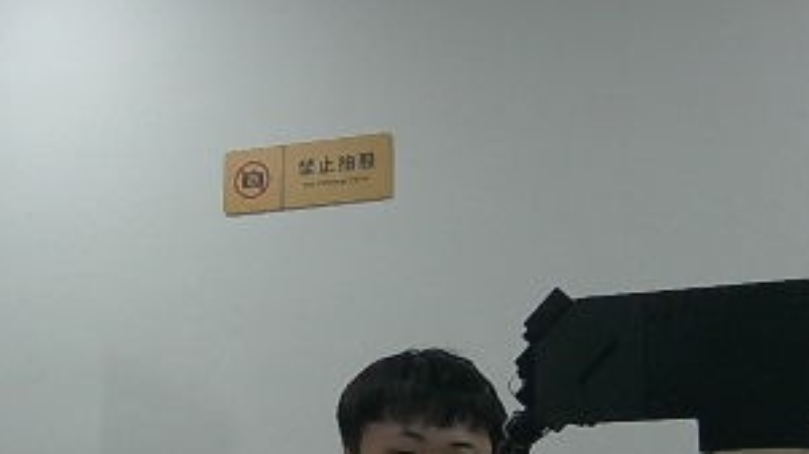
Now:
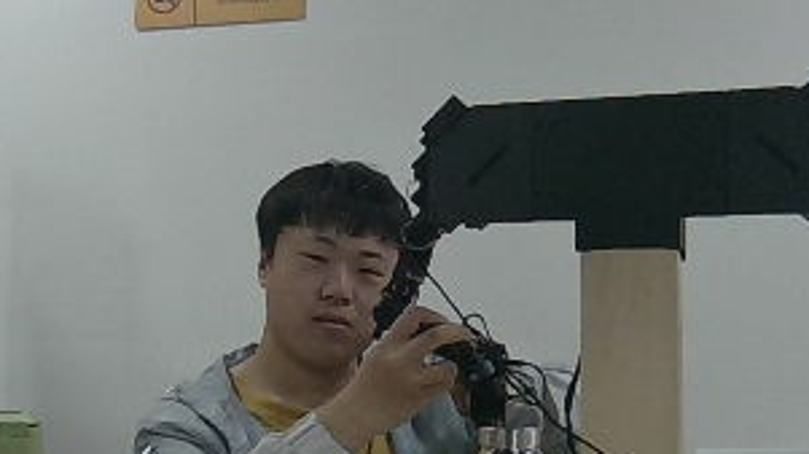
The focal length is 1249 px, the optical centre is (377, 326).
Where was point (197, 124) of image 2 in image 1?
[286, 307]
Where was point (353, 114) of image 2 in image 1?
[444, 291]
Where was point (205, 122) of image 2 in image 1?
[294, 304]
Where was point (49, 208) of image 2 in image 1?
[140, 395]
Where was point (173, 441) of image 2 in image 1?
out of view
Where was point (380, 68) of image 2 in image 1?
[470, 245]
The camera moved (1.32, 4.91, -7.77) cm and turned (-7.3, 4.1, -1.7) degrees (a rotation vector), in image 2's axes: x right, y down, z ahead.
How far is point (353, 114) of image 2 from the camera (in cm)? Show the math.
Same point in image 1: (444, 291)
Lens distortion: small
With the camera's turn undone = (444, 291) rotated by (7.3, -4.1, 1.7) degrees = (358, 131)
Shift in y = 131 − 114 = 17 px
Pixels from centre = 131 − 326 = -195 px
Depth = (focal length × move down − pixels from centre × move ahead) / shift = (1249 × 4.91 − (-195) × (-7.77)) / 17 = (6132.59 − 1515.15) / 17 = 4617.44 / 17 = 271.6 cm
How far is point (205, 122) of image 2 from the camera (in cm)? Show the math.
Same point in image 1: (294, 304)
Lens distortion: small
With the camera's turn undone = (294, 304) rotated by (7.3, -4.1, 1.7) degrees = (205, 139)
Shift in y = 139 − 122 = 17 px
Pixels from centre = 139 − 326 = -187 px
Depth = (focal length × move down − pixels from centre × move ahead) / shift = (1249 × 4.91 − (-187) × (-7.77)) / 17 = (6132.59 − 1452.99) / 17 = 4679.6 / 17 = 275.3 cm
